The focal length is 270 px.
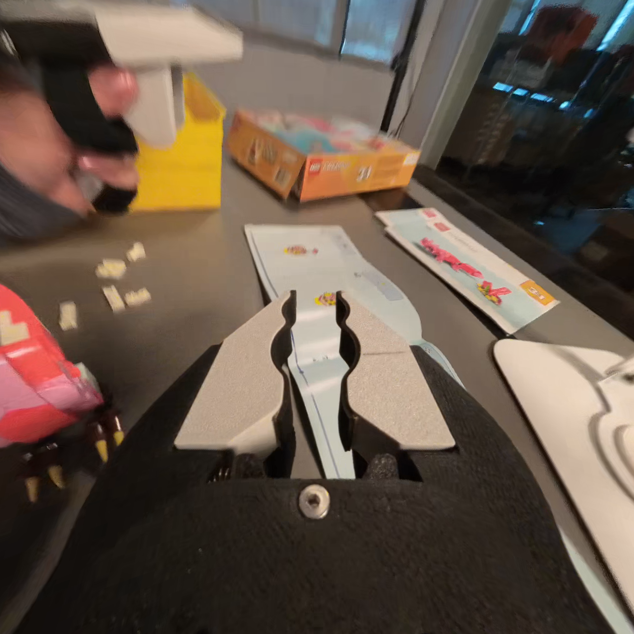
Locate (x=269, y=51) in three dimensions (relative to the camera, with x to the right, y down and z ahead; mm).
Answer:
(-400, -2222, 2227)

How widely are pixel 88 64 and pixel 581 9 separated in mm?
4360

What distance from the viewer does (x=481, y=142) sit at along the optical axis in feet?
9.532

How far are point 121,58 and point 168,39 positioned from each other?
0.079 feet

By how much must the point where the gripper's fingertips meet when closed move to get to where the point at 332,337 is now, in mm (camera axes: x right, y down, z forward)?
(13, 30, 68)

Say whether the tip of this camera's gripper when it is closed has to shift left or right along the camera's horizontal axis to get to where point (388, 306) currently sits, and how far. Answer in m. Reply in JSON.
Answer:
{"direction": "right", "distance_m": 0.066}

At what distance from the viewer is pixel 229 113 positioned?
2.364 m

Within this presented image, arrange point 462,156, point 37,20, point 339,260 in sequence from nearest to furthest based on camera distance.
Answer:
1. point 37,20
2. point 339,260
3. point 462,156

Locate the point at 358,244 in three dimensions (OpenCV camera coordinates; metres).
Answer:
(0.052, -0.091, 0.334)

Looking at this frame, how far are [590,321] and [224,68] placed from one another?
116.83 inches

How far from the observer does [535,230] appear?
2.451 metres

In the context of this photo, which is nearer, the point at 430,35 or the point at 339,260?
the point at 339,260

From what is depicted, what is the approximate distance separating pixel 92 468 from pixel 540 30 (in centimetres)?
441.7

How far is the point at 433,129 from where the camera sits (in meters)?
3.008

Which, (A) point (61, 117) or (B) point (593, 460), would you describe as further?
(B) point (593, 460)

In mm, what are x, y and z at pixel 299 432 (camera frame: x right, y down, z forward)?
(-11, 72, 166)

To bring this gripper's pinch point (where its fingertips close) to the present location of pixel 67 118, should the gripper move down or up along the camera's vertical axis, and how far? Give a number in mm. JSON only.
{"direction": "up", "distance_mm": 88}

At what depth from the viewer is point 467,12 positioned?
7.435ft

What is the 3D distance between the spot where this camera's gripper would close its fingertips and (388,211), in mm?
310

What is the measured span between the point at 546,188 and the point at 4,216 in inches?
182.02

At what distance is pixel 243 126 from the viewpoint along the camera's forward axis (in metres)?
0.405

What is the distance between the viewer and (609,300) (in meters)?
1.790

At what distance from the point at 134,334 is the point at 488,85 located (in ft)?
12.959

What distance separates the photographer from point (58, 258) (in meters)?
0.228

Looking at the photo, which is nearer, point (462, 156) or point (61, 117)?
point (61, 117)

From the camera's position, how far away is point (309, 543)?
45mm

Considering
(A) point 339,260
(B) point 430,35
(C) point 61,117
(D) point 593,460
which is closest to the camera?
(C) point 61,117
